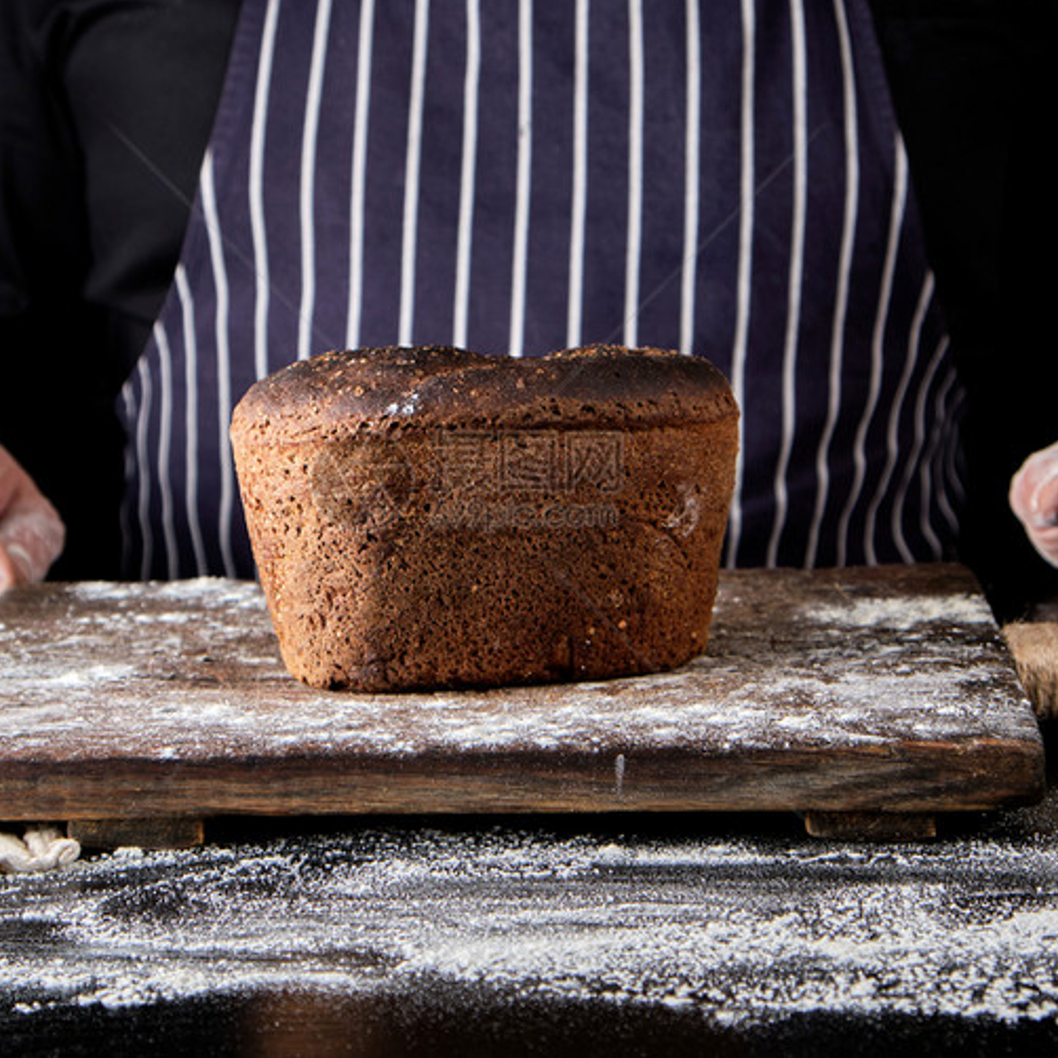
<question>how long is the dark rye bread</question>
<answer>18.2cm.</answer>
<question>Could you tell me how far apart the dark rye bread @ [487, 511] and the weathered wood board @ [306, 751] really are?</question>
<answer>12.7cm.</answer>
